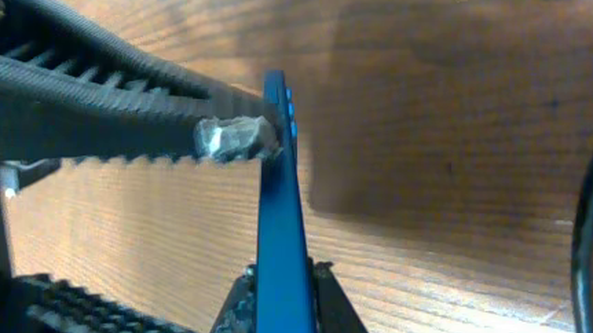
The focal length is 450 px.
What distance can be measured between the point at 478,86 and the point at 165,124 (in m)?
0.121

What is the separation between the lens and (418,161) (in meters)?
0.169

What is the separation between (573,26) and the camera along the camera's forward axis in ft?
0.445

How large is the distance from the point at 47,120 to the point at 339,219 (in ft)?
0.486

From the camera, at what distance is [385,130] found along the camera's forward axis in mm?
181

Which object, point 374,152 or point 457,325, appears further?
point 374,152

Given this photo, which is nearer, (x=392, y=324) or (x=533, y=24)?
(x=533, y=24)

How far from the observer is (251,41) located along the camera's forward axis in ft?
0.812

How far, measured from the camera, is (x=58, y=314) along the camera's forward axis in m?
0.130

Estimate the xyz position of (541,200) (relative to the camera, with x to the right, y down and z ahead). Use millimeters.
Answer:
(74, 10, 139)

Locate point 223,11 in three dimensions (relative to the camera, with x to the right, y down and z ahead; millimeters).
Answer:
(-45, -95, 269)

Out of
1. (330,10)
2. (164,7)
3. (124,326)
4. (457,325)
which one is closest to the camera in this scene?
(124,326)

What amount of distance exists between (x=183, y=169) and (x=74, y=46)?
0.207 meters

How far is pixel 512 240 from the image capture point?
144mm

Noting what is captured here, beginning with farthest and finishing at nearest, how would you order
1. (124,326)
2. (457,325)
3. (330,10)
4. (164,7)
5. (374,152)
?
(164,7)
(330,10)
(374,152)
(457,325)
(124,326)

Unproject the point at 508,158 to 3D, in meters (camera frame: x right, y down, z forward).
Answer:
(0.068, -0.003, 0.147)

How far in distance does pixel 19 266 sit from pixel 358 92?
1.876 ft

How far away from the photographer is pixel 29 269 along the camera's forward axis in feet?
1.769

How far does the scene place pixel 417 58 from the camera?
172mm

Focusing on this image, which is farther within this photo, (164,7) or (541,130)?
(164,7)

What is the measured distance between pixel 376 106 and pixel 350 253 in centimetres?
6.2

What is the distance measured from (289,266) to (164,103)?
3.6 cm

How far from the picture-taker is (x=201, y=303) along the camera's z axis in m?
0.265
